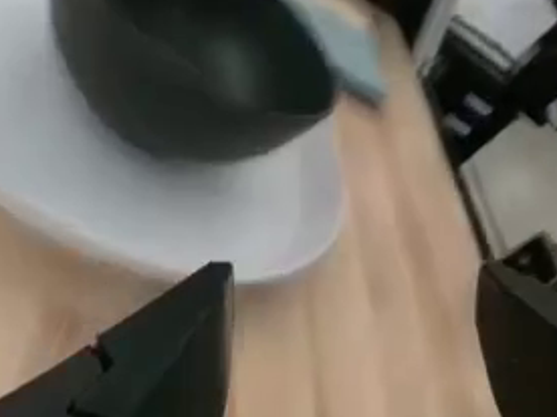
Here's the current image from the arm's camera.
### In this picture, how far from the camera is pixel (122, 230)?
25.2 centimetres.

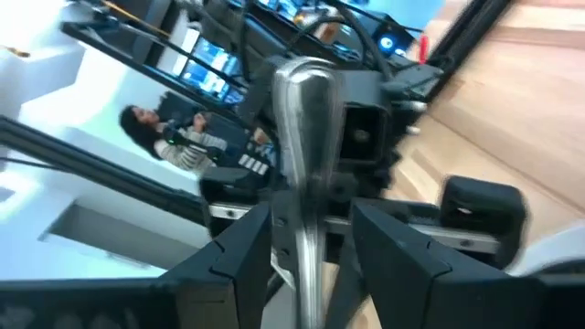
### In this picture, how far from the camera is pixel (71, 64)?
339.2 centimetres.

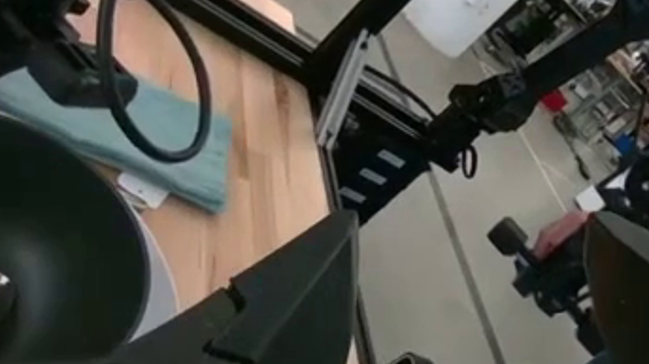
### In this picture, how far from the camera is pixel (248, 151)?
60.2 centimetres.

